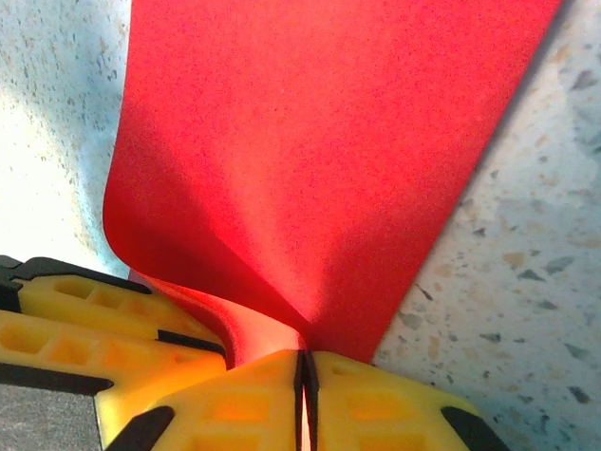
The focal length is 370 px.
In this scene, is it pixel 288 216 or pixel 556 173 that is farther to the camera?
pixel 288 216

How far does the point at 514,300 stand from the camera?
5.8 centimetres

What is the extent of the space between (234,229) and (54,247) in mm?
169

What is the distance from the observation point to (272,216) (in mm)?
87

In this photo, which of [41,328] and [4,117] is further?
[4,117]

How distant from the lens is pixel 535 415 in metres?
0.06

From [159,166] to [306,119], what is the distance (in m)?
0.06

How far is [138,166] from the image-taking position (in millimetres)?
117

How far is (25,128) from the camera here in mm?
185

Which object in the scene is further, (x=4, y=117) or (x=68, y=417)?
(x=4, y=117)

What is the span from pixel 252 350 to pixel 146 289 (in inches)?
1.94

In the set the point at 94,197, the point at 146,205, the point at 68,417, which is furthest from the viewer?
the point at 94,197

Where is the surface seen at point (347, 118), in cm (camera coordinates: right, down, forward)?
(0.8, -1.9, 6.7)

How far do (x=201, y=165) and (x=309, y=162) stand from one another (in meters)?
0.04

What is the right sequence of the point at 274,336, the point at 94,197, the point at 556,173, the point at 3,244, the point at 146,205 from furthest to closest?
the point at 3,244 → the point at 94,197 → the point at 146,205 → the point at 274,336 → the point at 556,173

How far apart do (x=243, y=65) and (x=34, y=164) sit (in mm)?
170

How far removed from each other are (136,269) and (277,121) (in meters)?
0.09

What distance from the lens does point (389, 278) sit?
7.1cm

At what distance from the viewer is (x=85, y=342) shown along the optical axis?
0.09 metres

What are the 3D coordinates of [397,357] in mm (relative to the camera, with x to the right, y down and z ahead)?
(20, 27, 76)

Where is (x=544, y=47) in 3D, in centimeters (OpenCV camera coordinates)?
(3.1, -2.3, 4.7)

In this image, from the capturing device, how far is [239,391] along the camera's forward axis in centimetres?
6.9

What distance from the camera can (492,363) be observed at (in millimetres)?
63
